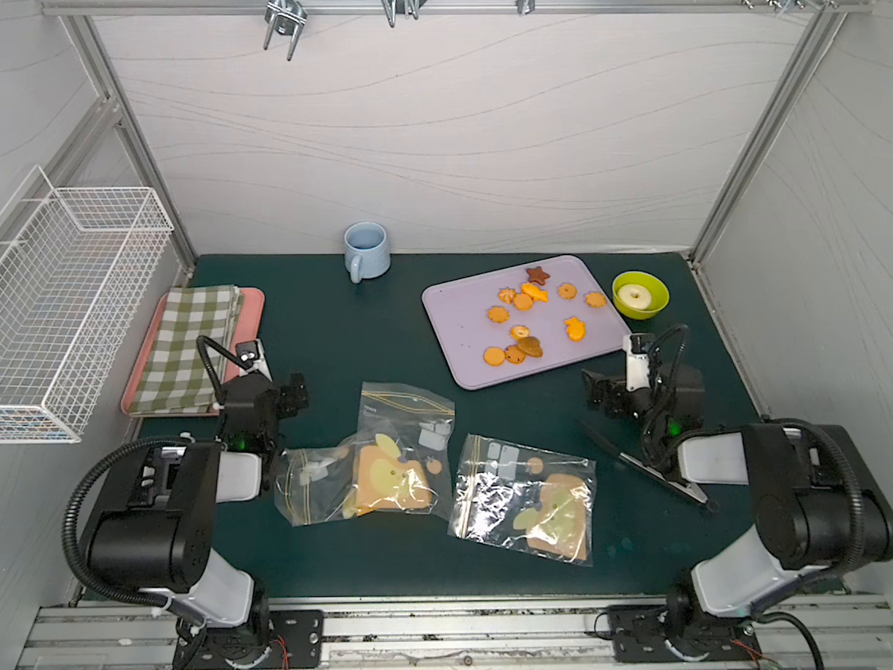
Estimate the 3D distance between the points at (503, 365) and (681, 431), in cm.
35.4
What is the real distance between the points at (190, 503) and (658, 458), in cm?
58.7
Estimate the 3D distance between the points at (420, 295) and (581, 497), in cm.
51.1
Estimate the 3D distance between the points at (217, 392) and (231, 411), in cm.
3.2
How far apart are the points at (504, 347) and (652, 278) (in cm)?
36.7
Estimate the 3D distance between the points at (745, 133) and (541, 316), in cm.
52.7
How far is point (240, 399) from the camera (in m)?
0.727
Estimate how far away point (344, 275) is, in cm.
118.4
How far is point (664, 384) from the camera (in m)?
0.761
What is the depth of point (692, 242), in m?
1.255
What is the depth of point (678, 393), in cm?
74.2
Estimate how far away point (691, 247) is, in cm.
126.2
